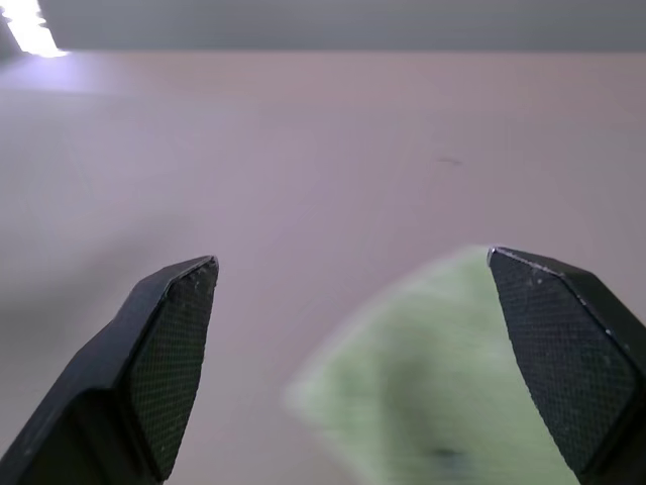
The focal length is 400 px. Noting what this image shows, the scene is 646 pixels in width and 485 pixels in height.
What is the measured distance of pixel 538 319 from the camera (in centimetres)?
8.0

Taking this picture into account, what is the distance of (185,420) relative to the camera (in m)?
0.08

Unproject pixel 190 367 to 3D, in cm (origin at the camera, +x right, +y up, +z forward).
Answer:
(-2.6, -2.5, 8.0)

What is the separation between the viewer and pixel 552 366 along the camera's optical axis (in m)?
0.07

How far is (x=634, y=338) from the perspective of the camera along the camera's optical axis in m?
0.06

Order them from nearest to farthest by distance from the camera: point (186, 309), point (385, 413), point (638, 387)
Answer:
point (638, 387), point (186, 309), point (385, 413)

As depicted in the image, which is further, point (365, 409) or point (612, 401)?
point (365, 409)

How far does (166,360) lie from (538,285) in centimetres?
7.3

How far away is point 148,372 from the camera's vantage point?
63mm

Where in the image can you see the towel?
(454,393)

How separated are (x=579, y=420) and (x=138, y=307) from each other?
0.257ft

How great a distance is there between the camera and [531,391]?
0.271ft

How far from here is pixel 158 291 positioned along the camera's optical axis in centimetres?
7.1

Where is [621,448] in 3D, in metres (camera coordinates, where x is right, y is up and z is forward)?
(0.047, -0.032, 0.060)

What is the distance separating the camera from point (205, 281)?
0.305 ft

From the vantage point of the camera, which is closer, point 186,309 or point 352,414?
point 186,309

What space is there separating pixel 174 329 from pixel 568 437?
0.07 metres
